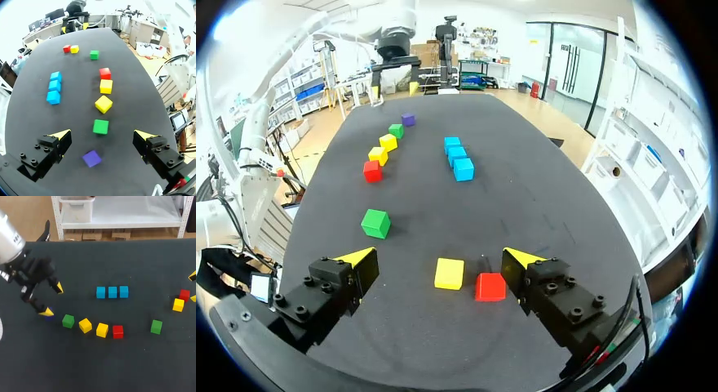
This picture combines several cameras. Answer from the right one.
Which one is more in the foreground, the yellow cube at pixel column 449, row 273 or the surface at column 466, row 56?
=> the yellow cube at pixel column 449, row 273
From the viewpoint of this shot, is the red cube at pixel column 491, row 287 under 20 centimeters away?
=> yes
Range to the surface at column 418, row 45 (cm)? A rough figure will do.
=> about 264 centimeters
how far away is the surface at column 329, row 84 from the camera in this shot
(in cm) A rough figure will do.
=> about 277 centimeters
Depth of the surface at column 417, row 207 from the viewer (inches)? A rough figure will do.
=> about 11 inches
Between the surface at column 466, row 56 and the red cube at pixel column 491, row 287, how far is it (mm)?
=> about 4589 millimeters
